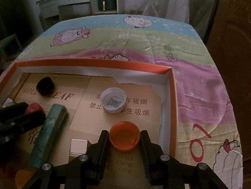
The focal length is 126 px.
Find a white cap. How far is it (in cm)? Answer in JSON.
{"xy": [113, 99], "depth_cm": 14.6}
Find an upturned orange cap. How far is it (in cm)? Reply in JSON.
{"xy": [124, 137], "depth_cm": 11.7}
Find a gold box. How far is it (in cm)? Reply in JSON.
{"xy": [79, 145], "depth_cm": 10.4}
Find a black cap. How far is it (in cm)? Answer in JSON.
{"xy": [45, 85], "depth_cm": 16.9}
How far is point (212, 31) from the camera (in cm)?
63.1
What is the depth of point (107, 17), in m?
0.354
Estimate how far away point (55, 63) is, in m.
0.172
